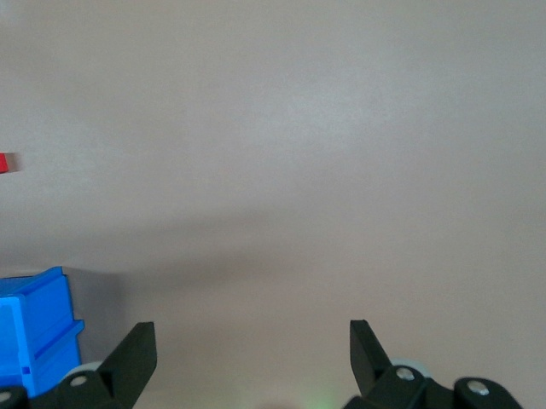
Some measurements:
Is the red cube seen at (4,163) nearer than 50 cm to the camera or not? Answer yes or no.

No.

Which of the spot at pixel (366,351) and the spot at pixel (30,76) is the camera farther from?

spot at pixel (30,76)

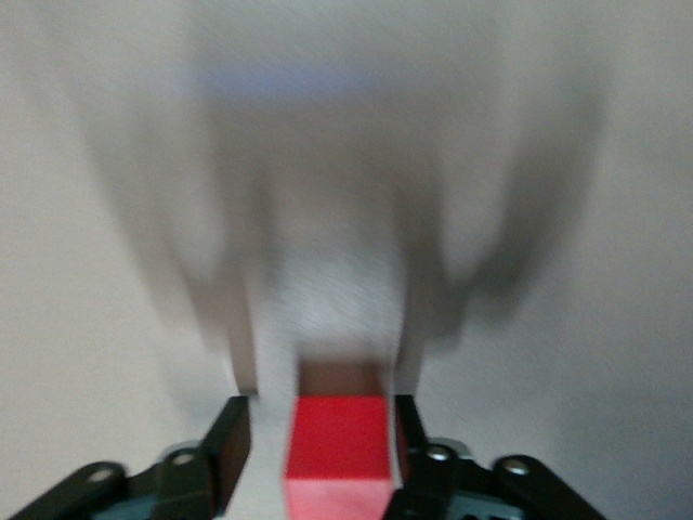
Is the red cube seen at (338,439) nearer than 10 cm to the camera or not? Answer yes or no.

No.

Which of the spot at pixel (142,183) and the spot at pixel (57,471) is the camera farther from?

spot at pixel (57,471)

